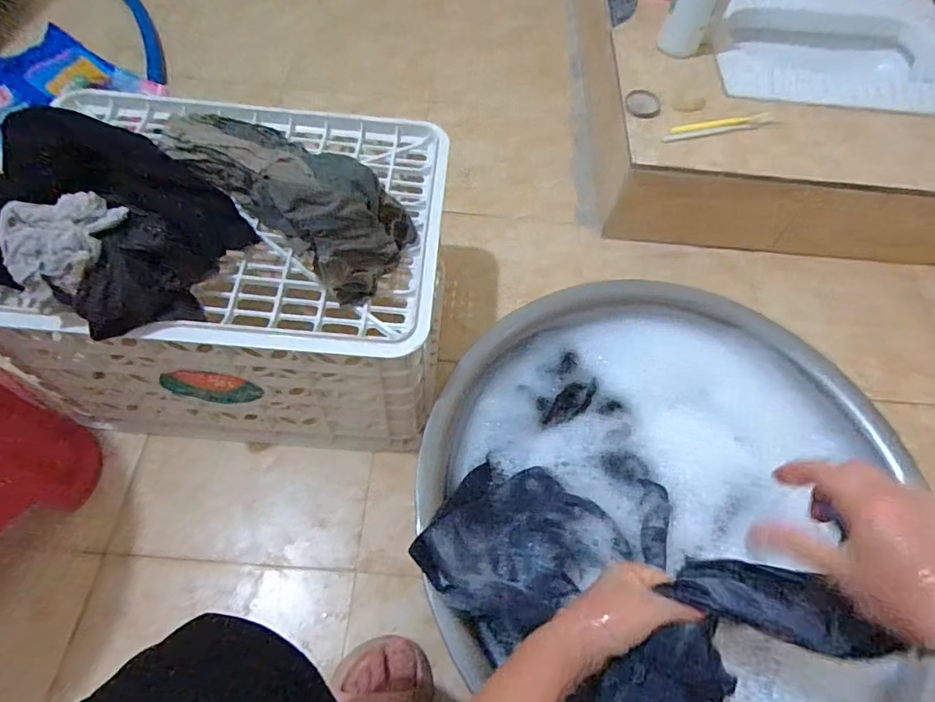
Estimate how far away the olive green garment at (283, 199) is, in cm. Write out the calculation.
Edges: (170, 117), (375, 294)
Real size ≈ 27.3 cm
Size in the image = √((375 − 170)² + (294 − 117)²) = 271 px
Focal length ≈ 530 px
Depth = focal length × real size ÷ size in the image = 530 × 27.3 ÷ 271 = 53.4 cm
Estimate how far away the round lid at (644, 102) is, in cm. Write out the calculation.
Edges: (624, 105), (660, 105)
Real size ≈ 5.8 cm
Size in the image = 660 − 624 = 36 px
Depth = focal length × real size ÷ size in the image = 530 × 5.8 ÷ 36 = 85.4 cm
